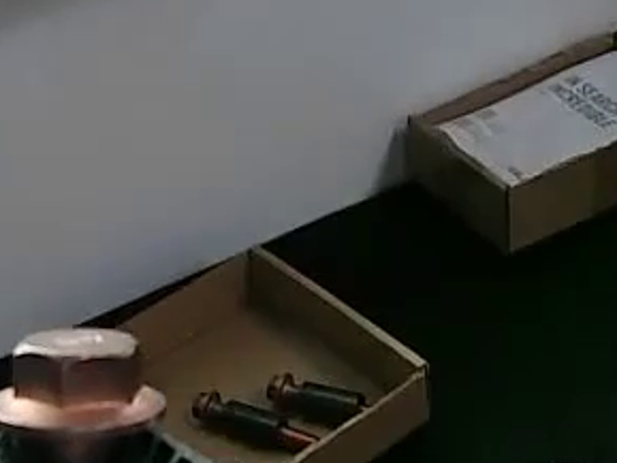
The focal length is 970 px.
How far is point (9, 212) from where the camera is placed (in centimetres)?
53.8

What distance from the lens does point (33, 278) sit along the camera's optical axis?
1.869ft

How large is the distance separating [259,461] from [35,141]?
214mm

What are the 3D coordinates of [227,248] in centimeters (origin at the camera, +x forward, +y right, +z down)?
(63.7, -5.3, 1.1)

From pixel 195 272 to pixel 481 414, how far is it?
20.3cm

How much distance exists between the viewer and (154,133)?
0.56m

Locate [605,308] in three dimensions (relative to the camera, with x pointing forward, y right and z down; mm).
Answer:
(595, 168, 45)

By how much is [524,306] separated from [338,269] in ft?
0.38

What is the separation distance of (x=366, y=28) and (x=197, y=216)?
15.2 centimetres

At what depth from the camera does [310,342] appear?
57.7 centimetres

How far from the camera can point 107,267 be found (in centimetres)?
59.4

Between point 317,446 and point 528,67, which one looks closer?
point 317,446

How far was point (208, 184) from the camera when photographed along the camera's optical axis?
1.975 feet

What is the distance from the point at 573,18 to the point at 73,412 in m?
0.61

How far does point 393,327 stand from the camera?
0.60 m

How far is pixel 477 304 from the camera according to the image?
0.61m

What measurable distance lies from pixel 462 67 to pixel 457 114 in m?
0.03

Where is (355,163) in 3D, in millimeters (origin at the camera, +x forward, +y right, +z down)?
(654, 30, -45)

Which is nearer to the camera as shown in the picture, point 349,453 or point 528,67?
point 349,453

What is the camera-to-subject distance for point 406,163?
26.60 inches
